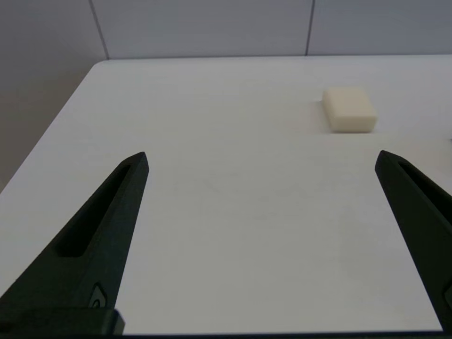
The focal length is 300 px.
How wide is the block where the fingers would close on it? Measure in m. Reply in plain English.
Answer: That'd be about 0.069 metres.
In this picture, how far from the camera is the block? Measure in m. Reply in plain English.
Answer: The block sits about 0.417 metres away.
